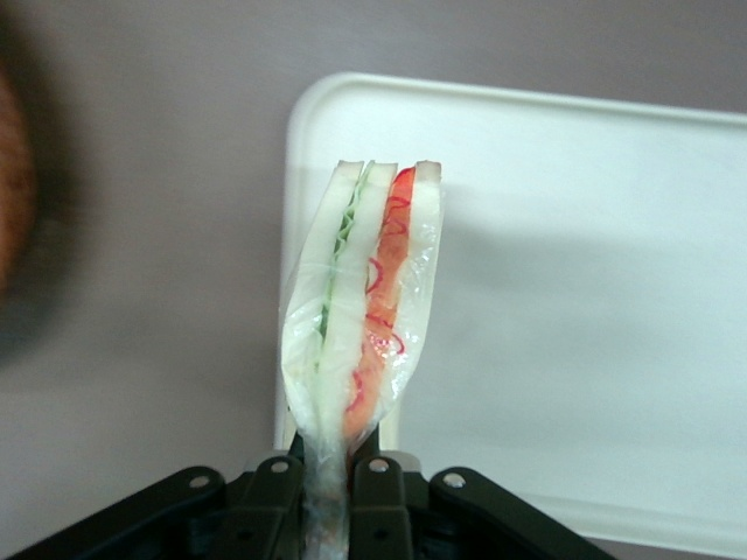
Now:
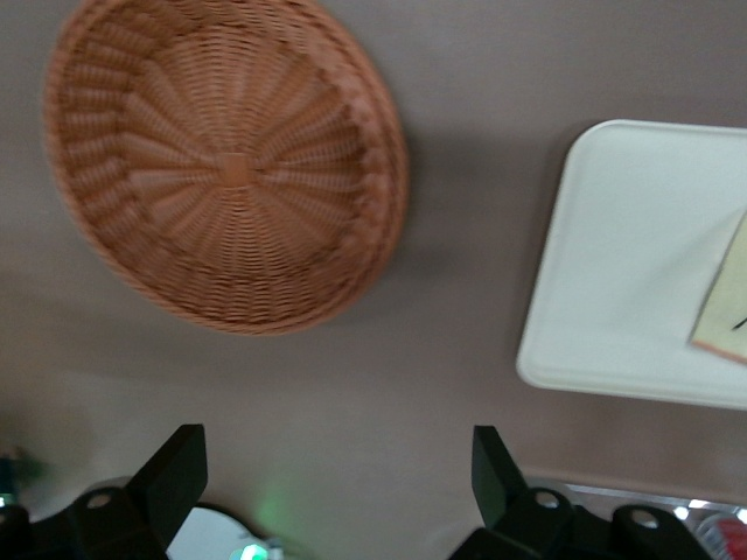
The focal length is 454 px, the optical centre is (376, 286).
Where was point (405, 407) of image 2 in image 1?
hidden
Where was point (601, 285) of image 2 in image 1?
hidden
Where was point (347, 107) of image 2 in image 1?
out of view
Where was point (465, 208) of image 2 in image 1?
[173, 217]
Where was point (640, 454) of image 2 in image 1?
out of view
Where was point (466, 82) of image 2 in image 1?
[143, 22]
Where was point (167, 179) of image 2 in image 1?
out of view
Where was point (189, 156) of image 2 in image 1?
out of view
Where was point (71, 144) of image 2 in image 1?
out of view
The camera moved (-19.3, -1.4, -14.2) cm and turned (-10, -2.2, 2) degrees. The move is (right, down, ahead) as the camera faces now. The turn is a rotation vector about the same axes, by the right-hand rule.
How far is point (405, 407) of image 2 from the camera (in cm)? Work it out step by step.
In image 1: hidden, so can't triangulate
Depth ≈ 51.9 cm
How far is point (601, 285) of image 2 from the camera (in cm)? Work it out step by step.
In image 1: hidden, so can't triangulate
Depth ≈ 42.5 cm
